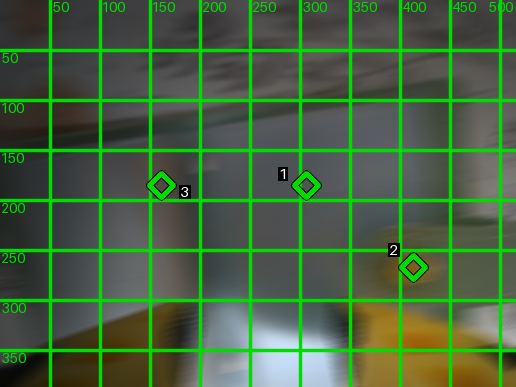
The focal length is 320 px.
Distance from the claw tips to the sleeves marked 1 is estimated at 4.1 centimeters.
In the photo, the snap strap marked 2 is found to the right of the gripper.
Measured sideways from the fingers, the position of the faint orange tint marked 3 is 3.5 centimeters left.
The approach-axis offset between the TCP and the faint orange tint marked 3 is 3.1 centimeters.
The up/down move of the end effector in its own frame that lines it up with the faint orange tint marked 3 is 2.8 centimeters up.
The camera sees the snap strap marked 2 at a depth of 8.9 centimeters.
